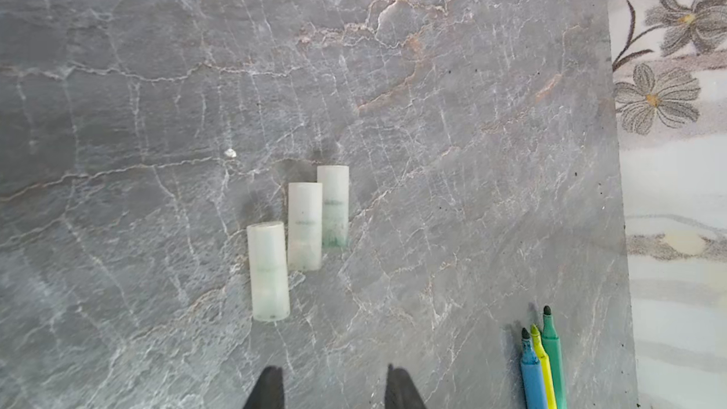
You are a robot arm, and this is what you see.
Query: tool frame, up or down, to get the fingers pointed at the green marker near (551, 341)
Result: Move the gripper down.
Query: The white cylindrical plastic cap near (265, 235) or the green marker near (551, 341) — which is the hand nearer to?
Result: The white cylindrical plastic cap — that one's closer.
